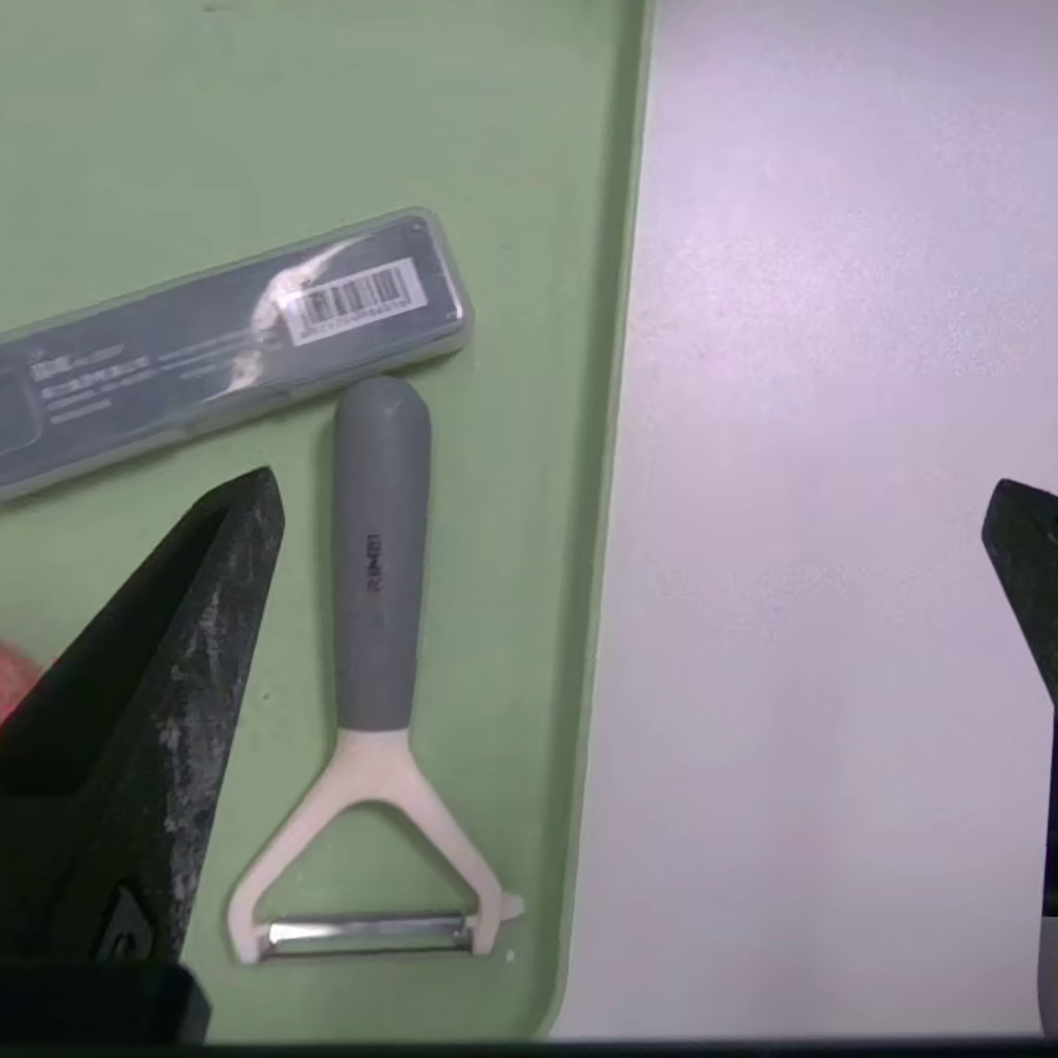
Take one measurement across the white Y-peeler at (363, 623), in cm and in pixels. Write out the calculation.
Actual span ≈ 14.1 cm
Edges: (354, 384), (376, 953)
Span in pixels = √((376 − 354)² + (953 − 384)²) = 569 px
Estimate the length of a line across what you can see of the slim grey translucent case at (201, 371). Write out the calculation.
Actual span ≈ 3.6 cm
Edges: (172, 283), (220, 427)
Span in pixels = √((220 − 172)² + (427 − 283)²) = 152 px
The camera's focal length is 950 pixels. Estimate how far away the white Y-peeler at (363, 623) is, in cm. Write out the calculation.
Distance = focal length × actual span ÷ span in pixels = 950 × 14.1 ÷ 569 = 23.5 cm
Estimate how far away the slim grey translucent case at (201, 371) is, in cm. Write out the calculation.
Distance = focal length × actual span ÷ span in pixels = 950 × 3.6 ÷ 152 = 22.5 cm
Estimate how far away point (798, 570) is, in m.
0.264
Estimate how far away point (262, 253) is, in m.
0.244
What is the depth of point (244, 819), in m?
0.235
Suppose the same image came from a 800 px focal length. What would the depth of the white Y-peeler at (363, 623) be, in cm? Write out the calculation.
Distance = focal length × actual span ÷ span in pixels = 800 × 14.1 ÷ 569 = 19.8 cm
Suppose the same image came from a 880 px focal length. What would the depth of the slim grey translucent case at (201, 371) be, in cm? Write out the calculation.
Distance = focal length × actual span ÷ span in pixels = 880 × 3.6 ÷ 152 = 20.8 cm
